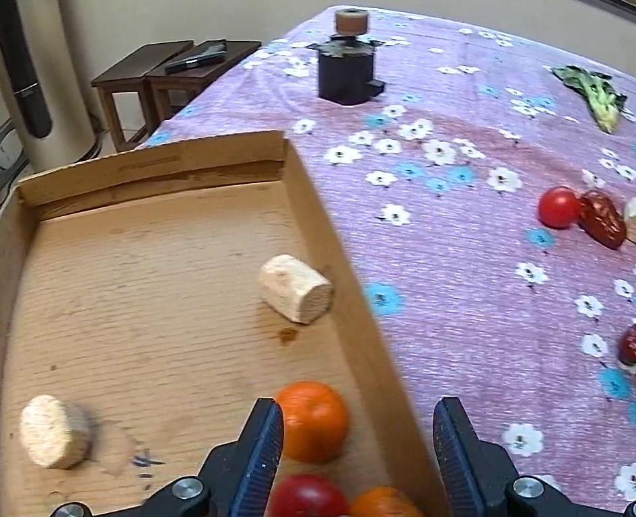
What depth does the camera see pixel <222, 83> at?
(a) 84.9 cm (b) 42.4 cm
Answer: b
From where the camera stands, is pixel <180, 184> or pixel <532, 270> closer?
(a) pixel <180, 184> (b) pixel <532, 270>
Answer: b
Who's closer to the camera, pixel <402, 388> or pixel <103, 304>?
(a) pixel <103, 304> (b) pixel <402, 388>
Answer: b
